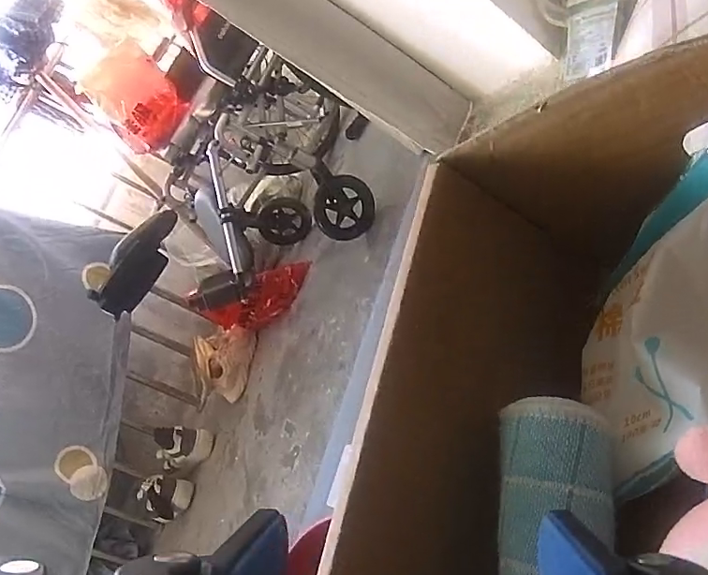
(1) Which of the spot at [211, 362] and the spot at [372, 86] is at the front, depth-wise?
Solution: Should be the spot at [372, 86].
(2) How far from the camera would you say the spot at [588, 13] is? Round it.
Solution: About 4 feet from the camera.
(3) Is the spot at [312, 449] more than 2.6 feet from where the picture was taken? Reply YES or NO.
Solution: YES
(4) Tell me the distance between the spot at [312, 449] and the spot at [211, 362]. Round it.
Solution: My estimate is 2 feet.
